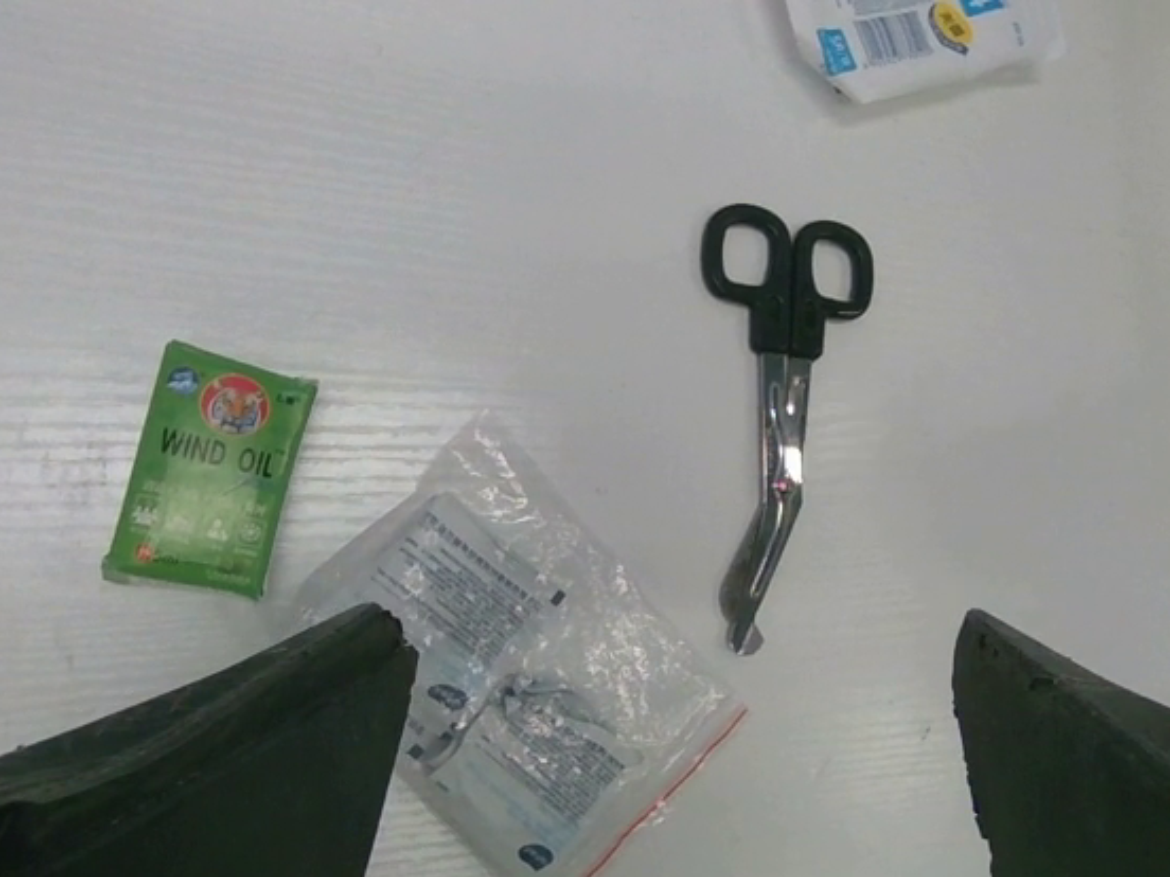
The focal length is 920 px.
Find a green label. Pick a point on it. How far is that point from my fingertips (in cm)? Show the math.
Where the fingertips would meet: at (676, 620), depth ≈ 14.9 cm
Green label: at (227, 412), depth ≈ 22.2 cm
Ahead = object depth - fingertip depth = 22.2 - 14.9 = 7.3 cm
Right of the fingertips ≈ -11.1 cm
Down from the fingertips ≈ -4.2 cm
Distance = sqrt(ahead^2 + right^2 + down^2) = sqrt(7.3^2 + (-11.1)^2 + (-4.2)^2) = 13.9 cm
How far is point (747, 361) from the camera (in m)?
0.299
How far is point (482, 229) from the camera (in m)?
0.266
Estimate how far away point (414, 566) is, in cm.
24.5
